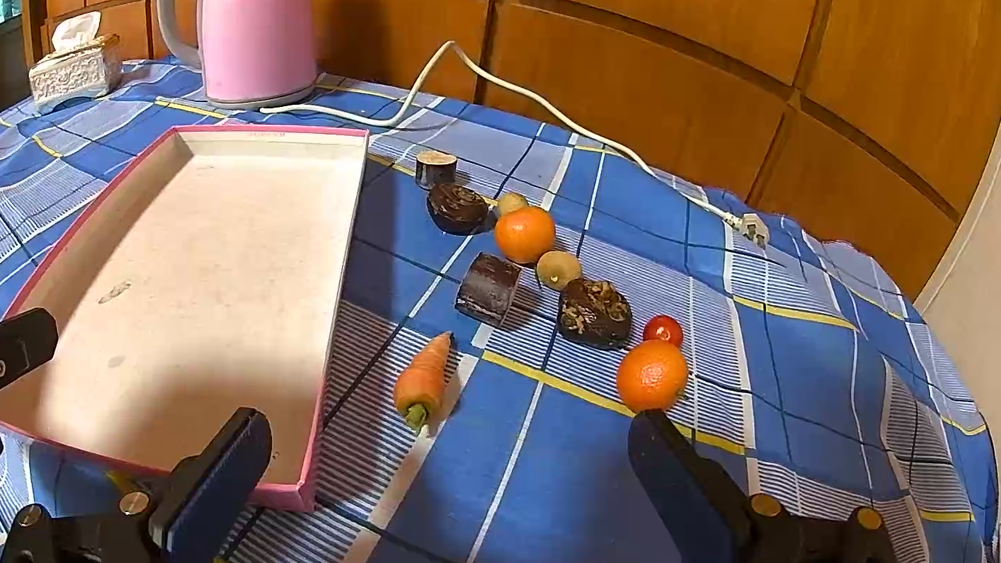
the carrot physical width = 2.1 centimetres
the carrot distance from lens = 18.8 centimetres
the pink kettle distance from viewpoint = 37.2 centimetres
